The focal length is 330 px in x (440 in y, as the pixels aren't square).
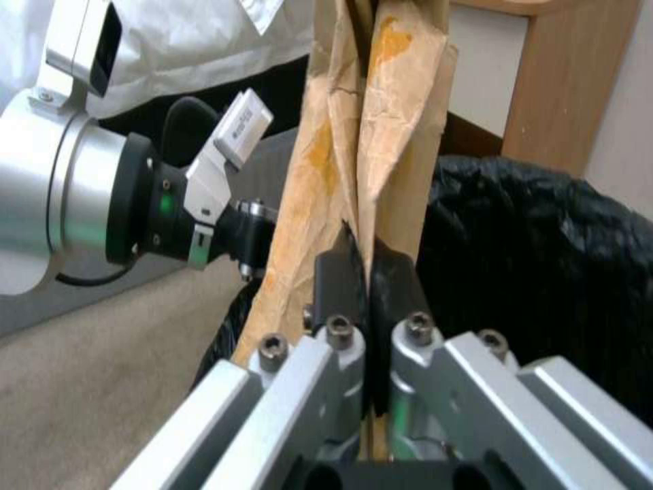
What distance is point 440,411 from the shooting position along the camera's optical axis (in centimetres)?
7.9

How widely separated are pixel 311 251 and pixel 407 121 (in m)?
0.052

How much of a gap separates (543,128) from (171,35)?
2.332 feet

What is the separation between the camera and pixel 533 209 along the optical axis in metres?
0.205

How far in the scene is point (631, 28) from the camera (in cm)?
65.5

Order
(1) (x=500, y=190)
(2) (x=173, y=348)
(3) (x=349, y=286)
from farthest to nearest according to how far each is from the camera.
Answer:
1. (2) (x=173, y=348)
2. (1) (x=500, y=190)
3. (3) (x=349, y=286)

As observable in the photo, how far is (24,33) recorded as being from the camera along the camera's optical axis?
51.0cm

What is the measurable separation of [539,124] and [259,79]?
590 millimetres

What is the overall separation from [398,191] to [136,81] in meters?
0.648

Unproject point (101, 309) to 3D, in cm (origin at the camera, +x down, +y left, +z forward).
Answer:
(11.3, 51.3, 74.8)

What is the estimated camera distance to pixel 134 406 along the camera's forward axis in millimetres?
611

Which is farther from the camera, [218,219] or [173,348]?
[173,348]

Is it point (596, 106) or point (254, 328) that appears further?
point (596, 106)

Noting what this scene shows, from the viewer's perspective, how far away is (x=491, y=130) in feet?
1.995

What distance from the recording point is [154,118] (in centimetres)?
68.1

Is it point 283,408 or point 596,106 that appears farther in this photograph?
point 596,106

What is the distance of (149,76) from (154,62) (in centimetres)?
2.2

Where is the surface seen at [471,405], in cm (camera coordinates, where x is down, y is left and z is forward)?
(2.5, -3.0, 6.9)

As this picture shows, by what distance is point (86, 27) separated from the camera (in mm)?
200

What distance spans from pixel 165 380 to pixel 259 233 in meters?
0.544

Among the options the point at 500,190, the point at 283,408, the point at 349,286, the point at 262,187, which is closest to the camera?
the point at 283,408

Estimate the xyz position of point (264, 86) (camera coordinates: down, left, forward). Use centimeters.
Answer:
(-28.0, 15.2, 79.2)

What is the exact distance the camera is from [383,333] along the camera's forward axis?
9.5cm
